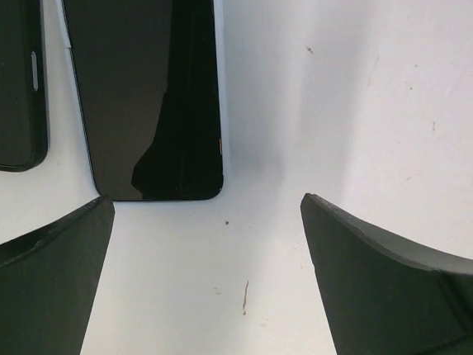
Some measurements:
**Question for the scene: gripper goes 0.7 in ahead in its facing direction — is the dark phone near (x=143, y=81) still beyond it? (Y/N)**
Y

